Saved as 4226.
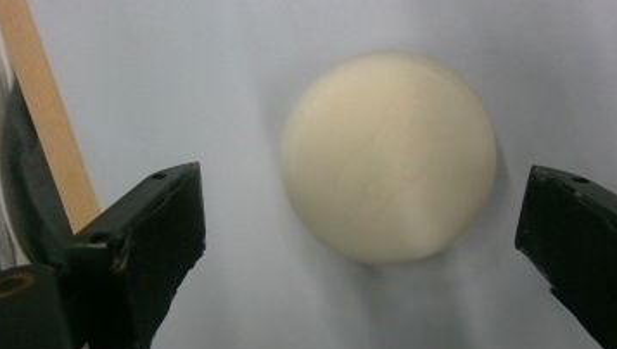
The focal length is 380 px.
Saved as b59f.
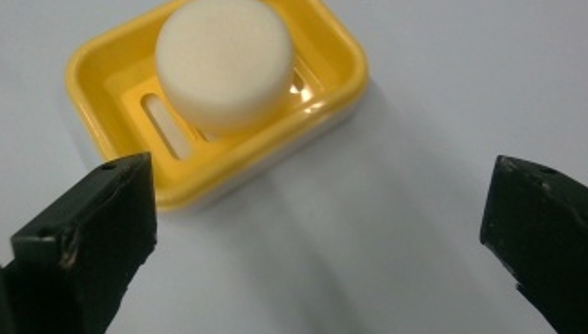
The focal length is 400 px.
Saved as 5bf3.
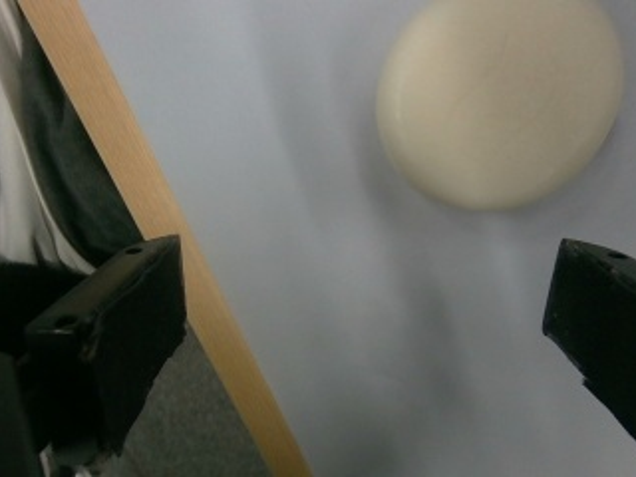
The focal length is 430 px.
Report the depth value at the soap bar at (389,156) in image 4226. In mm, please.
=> 106
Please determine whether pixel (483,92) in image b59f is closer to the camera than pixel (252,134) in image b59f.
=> No.
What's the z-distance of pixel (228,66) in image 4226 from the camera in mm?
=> 149
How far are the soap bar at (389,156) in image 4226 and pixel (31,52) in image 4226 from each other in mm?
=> 158
